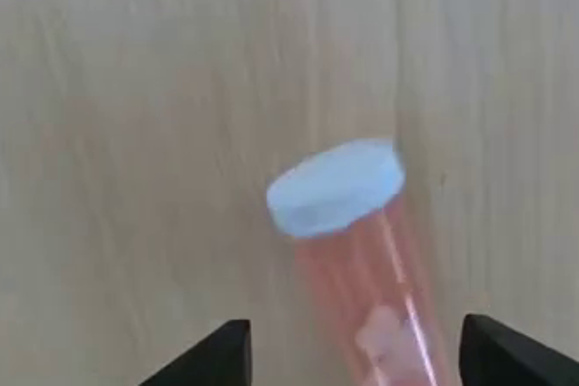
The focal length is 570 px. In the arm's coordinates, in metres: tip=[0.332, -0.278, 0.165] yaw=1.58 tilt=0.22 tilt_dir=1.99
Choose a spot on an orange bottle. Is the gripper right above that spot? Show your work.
Orange bottle: at (363, 294)
Where the gripper would land: (331, 306)
Error right in the picture: about 0.007 m
Error up in the picture: about 0.003 m
Picture right, in the arm's axes = (cos(yaw), sin(yaw)) = (cos(1.58), sin(1.58)) = (-0.009, 1.000)
Picture up, in the arm's axes = (-sin(yaw), cos(yaw)) = (-1.000, -0.009)
Move = error right * picture right + error up * picture up = 0.007 * (-0.009, 1.000) + 0.003 * (-1.000, -0.009) = (-0.003, 0.007) m
Goal = tip + move = (0.332, -0.278) + (-0.003, 0.007) = (0.329, -0.271) m
Length of the move = sqrt((-0.003)^2 + 0.007^2) = 0.008 m
Lined up (within 0.02 m)? 0.008 < 0.02, so yes
